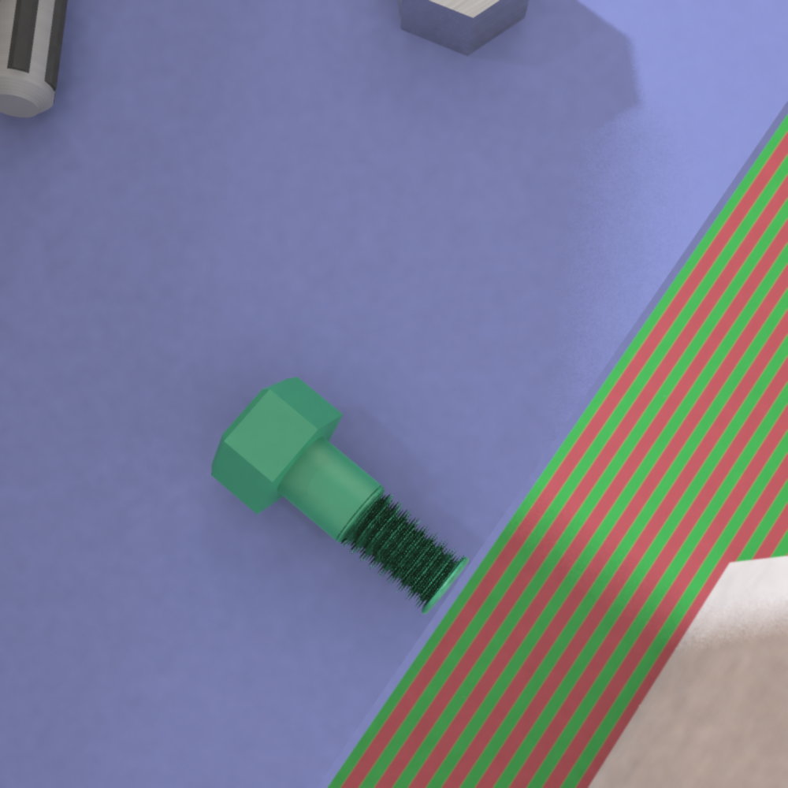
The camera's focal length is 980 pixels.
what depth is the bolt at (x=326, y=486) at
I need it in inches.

8.1

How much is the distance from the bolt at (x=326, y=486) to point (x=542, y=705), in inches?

27.2

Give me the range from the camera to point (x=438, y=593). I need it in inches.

7.9

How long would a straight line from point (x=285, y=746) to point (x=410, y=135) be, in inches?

5.8

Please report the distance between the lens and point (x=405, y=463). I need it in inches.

8.9

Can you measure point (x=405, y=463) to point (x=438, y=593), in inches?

1.4

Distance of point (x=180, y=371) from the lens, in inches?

9.1

